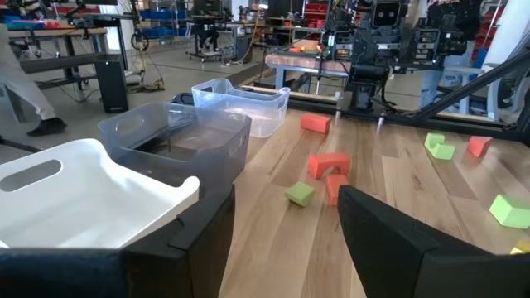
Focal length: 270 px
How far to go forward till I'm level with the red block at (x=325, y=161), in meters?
Approx. 0.302 m

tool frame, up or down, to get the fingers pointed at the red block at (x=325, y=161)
Down

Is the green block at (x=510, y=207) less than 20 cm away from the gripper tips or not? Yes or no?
No

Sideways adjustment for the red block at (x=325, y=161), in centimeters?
8.1 cm right

